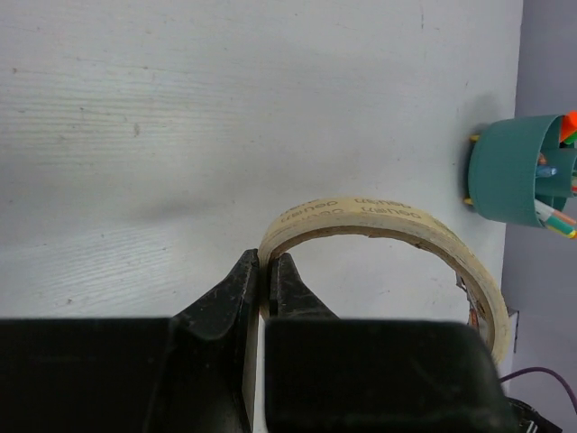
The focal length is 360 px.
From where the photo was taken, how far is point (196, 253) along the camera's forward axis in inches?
10.73

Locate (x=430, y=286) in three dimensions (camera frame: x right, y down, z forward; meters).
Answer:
(0.208, 0.093, 0.492)

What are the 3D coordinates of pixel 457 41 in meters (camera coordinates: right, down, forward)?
(0.226, -0.229, 0.449)

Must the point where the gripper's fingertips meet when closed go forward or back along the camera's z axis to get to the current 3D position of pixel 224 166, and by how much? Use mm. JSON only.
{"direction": "forward", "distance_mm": 127}

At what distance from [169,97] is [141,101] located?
19 millimetres

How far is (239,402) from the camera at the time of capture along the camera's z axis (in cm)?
7.6

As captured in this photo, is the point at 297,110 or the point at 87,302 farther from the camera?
the point at 297,110

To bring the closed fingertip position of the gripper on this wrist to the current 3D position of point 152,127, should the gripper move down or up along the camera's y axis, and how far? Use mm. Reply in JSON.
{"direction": "up", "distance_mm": 79}

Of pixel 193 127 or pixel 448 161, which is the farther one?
pixel 448 161

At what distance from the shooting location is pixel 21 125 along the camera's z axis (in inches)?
7.73

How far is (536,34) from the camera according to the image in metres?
0.588

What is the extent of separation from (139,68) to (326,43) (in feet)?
0.569

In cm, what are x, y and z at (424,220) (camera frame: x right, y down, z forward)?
(5.2, 0.0, 12.8)

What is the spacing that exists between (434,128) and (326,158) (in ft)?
0.620

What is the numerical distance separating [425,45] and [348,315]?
32.3 cm

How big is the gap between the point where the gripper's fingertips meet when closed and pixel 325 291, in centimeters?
23.0

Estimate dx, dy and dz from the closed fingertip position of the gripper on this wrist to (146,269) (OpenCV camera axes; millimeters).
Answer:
(-91, 18, 101)

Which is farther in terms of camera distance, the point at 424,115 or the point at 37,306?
the point at 424,115

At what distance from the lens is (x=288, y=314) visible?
8.1 cm

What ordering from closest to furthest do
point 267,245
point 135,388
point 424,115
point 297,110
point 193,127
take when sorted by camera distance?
point 135,388
point 267,245
point 193,127
point 297,110
point 424,115

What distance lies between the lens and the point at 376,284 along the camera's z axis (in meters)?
0.416

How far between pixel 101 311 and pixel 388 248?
309 mm

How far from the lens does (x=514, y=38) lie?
544 mm

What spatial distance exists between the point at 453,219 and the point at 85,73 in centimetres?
47.8

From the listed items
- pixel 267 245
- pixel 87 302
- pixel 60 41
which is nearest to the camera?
pixel 267 245

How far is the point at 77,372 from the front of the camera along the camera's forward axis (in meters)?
0.031

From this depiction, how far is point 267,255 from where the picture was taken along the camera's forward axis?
13.5 cm
